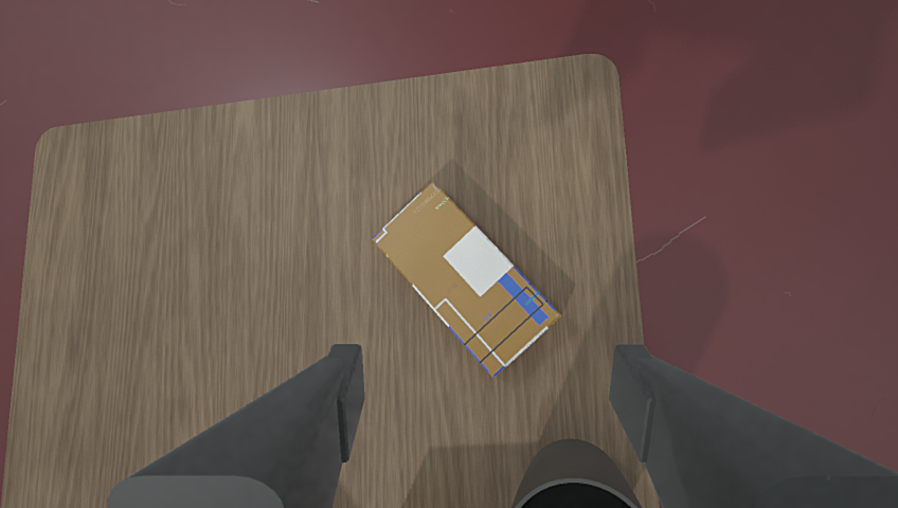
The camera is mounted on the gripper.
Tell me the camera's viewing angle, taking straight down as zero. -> 15°.
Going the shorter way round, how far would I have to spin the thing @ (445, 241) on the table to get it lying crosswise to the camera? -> 48°.
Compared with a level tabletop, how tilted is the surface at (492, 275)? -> 0°.
